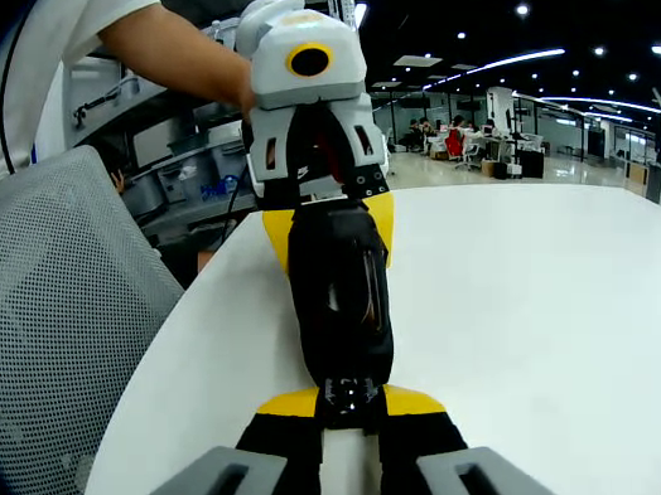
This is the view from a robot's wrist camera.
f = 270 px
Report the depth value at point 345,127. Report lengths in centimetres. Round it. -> 17 cm
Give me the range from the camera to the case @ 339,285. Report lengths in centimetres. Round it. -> 11 cm
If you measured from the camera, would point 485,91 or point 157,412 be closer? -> point 157,412
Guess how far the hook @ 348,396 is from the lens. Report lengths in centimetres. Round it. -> 10 cm
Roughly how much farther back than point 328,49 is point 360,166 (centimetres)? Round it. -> 5 cm
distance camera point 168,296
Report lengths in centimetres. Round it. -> 24 cm
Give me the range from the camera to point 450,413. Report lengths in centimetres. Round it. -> 10 cm
